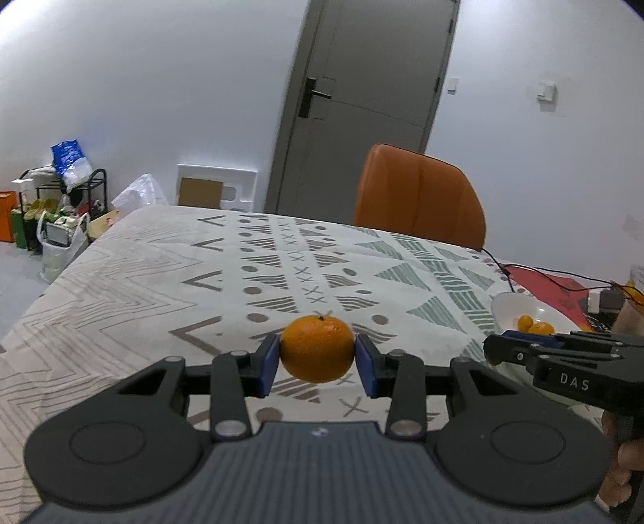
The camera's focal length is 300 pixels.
Operator: Distance of the surface at (326, 84) from the lens? Answer in feet.
Robot: 4.5 ft
Operator: Depth estimate for the surface at (177, 98), please. Answer in feet.
Robot: 4.2 ft
Operator: Can you tell how far the surface at (322, 156) is from the camera? Answer in feet.
Robot: 5.2 ft
Operator: Which is at less depth: the surface at (88, 292) or the surface at (241, 166)?
Robot: the surface at (88, 292)
Operator: For this image, is the surface at (344, 138) less than 3.5 ft away from the camera? Return a boolean.
Robot: false
Operator: Depth of the surface at (150, 147) from the viewer? Answer in feet.
Robot: 4.5 ft
